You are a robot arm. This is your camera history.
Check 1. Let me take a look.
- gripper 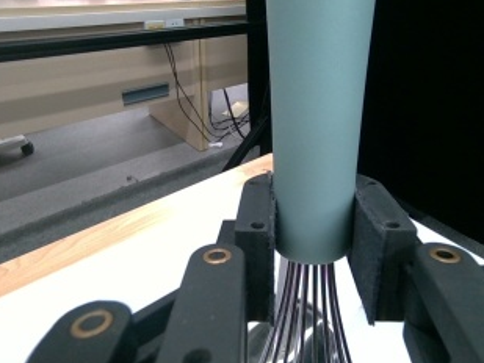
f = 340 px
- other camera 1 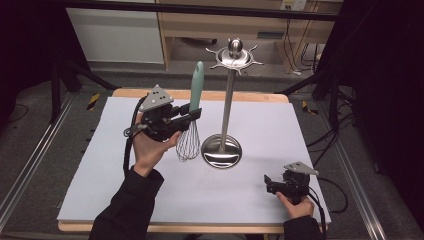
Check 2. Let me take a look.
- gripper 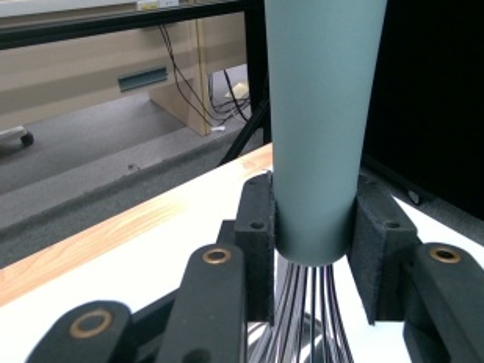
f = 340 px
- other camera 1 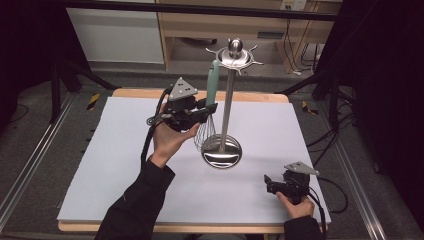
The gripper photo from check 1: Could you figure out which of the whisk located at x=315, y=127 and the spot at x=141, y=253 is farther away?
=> The spot at x=141, y=253
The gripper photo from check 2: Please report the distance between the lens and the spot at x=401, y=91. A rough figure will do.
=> 777 mm
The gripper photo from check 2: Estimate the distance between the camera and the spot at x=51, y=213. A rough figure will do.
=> 1373 mm
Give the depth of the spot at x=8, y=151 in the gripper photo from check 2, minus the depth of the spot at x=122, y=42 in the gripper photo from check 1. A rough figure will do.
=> 678 mm
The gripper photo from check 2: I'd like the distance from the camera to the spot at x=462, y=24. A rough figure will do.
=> 620 mm
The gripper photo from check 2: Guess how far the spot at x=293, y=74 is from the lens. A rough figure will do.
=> 70 mm
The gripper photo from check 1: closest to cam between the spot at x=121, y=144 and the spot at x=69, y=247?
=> The spot at x=69, y=247
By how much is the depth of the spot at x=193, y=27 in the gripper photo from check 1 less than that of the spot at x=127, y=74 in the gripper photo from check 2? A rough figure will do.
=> 266 mm
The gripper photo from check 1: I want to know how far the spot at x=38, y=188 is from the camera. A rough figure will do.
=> 1549 mm
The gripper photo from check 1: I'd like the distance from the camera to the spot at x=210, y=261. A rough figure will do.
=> 69 mm
